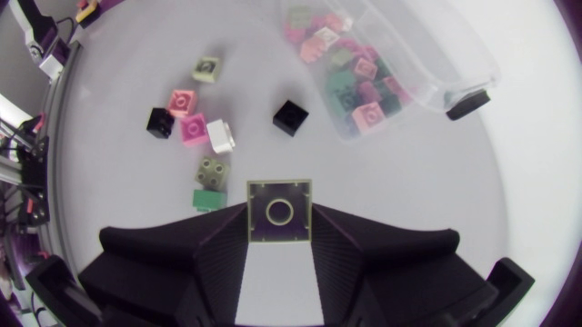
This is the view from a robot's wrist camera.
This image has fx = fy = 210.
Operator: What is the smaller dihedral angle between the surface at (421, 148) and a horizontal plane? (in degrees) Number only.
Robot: 0
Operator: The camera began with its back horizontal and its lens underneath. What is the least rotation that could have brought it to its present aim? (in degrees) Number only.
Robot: 15
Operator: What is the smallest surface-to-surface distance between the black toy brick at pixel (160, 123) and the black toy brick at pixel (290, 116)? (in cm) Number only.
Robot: 13
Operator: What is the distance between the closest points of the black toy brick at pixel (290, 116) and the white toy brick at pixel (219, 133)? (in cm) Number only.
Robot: 5
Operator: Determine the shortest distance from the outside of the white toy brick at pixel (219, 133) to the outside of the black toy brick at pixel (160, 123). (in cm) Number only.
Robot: 6
